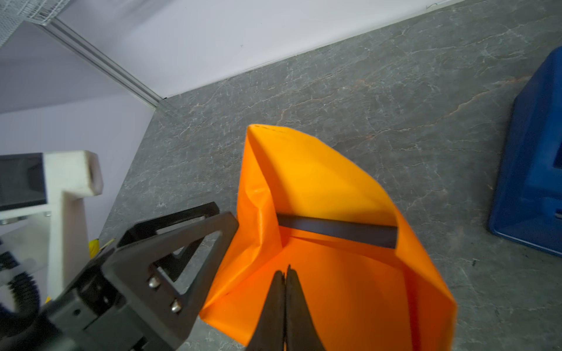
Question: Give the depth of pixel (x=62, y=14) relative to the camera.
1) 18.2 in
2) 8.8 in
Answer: 1

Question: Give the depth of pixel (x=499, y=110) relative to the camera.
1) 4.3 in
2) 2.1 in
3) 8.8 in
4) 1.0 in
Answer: 3

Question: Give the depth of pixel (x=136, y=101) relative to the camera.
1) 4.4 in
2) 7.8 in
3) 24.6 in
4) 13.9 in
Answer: 3

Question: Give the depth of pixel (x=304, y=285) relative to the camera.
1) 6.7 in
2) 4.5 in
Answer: 2

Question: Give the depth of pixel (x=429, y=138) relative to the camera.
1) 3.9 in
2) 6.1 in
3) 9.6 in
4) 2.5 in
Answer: 3

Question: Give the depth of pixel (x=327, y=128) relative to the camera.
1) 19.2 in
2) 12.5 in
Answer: 2

